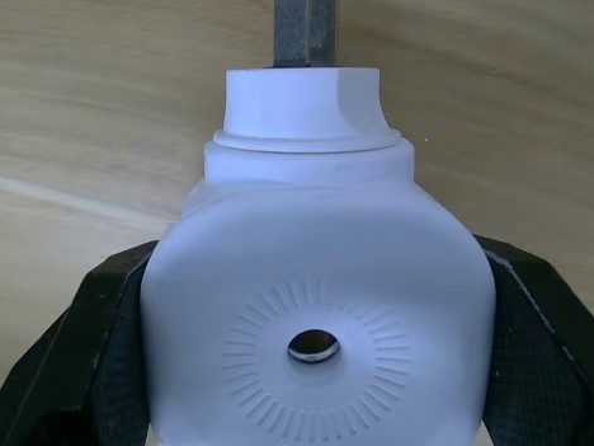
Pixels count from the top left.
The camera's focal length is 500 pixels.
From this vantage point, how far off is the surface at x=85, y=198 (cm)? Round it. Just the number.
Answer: 14
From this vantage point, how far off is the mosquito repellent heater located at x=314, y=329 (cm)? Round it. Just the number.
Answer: 8
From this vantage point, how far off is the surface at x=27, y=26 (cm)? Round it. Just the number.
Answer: 12
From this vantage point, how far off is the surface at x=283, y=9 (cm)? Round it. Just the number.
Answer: 8
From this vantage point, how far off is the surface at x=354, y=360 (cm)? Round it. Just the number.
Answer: 8
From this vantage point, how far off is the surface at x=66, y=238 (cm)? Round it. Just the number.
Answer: 14
